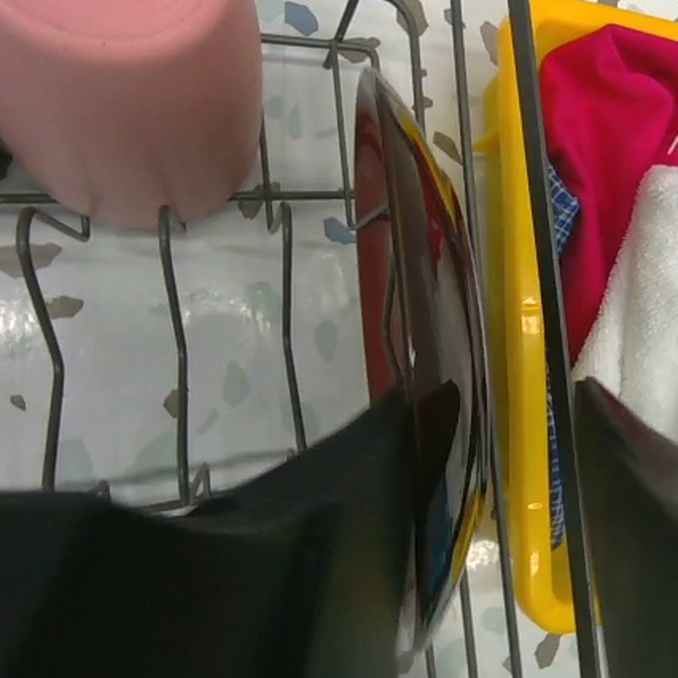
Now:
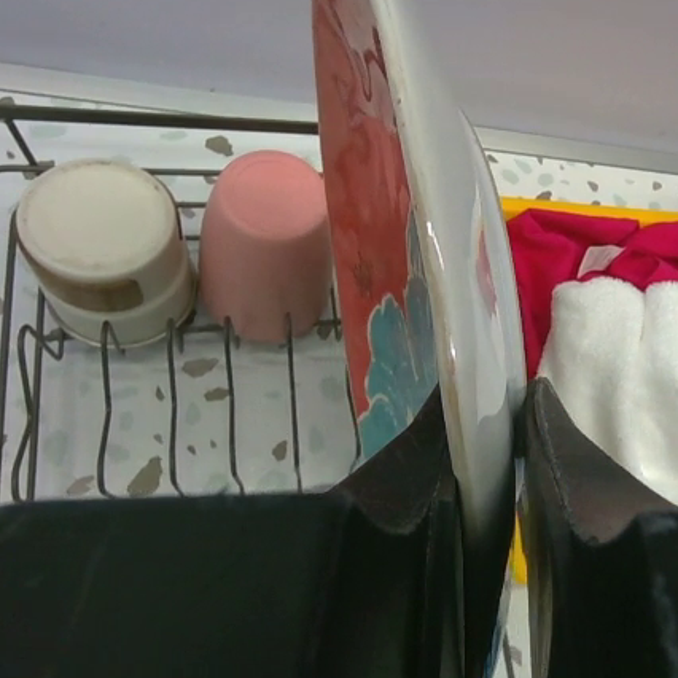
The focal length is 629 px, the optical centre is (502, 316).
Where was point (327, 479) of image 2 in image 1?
[250, 446]
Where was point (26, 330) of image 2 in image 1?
out of view
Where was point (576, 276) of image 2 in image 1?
[668, 151]
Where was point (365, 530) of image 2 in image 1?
on the gripper
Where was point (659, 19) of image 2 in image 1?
out of view
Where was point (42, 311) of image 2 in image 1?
out of view
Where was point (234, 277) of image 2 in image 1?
[35, 125]
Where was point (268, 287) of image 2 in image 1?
[116, 151]
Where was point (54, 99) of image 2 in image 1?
out of view
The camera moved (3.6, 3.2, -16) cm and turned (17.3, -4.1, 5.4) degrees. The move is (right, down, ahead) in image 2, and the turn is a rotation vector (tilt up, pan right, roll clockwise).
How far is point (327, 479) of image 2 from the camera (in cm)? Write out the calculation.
Match in image 1: (250, 446)
Lens distortion: small
Corrected for the turn = (250, 446) rotated by (-17.3, 4.1, -5.4) degrees = (298, 682)
Disparity in y = 682 - 479 = 203 px
Pixels from centre = 682 - 316 = 366 px
Depth = (focal length × move down - pixels from centre × move ahead) / disparity = (629 × 3.2 - 366 × (-16)) / 203 = (2012.8 - (-5856)) / 203 = 7868.8 / 203 = 38.8 cm
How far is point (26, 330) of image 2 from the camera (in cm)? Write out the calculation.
Match in image 1: out of view, so can't triangulate
Depth by eye ≈ 35.8 cm
